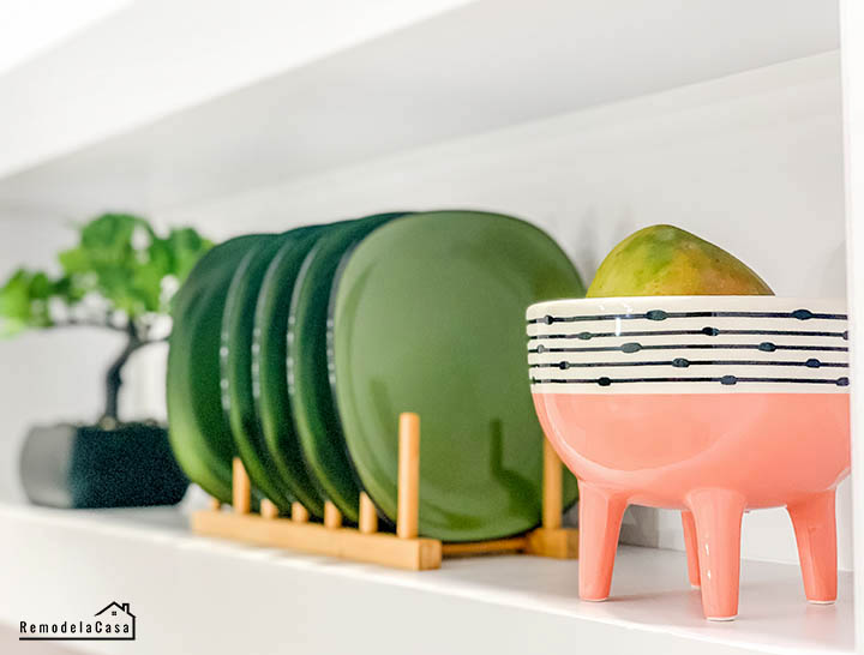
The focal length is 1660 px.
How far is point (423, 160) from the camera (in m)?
1.287
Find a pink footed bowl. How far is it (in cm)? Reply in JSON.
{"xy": [697, 424], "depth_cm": 82.5}
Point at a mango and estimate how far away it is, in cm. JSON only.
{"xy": [673, 266], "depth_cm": 87.1}
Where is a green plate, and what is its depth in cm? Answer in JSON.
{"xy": [447, 365], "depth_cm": 105.3}
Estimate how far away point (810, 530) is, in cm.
86.4
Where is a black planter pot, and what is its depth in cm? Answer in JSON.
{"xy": [101, 467], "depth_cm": 133.9}
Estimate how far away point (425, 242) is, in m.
1.059
